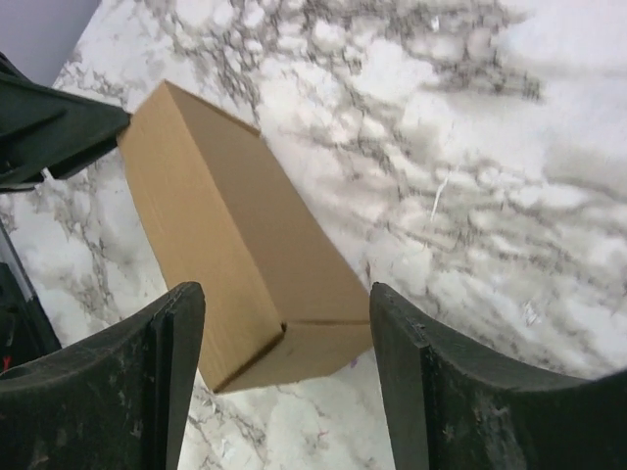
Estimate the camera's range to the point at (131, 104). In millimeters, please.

Close to 443 mm.

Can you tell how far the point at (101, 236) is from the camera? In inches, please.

Looks like 16 in.

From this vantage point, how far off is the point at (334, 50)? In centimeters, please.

Around 32 cm.

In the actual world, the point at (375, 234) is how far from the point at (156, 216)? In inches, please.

They're about 5 in apart.

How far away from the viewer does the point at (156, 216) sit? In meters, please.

Approximately 0.23 m.

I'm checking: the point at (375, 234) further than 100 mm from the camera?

yes

